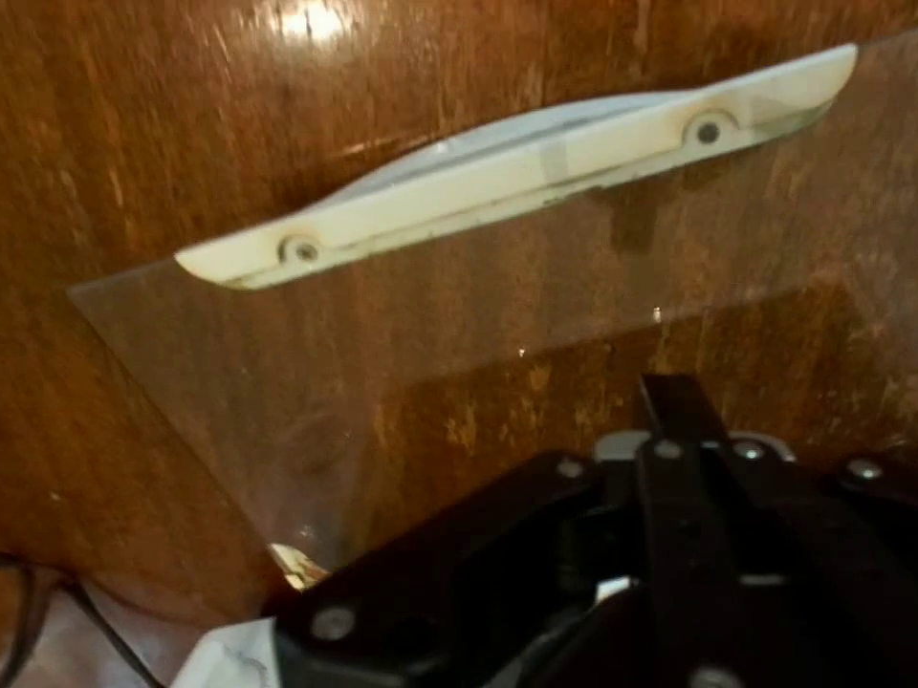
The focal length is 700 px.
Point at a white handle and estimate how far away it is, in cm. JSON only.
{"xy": [533, 181], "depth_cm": 19.2}
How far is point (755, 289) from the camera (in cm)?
24.5
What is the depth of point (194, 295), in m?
0.255
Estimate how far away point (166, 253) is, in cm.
24.8
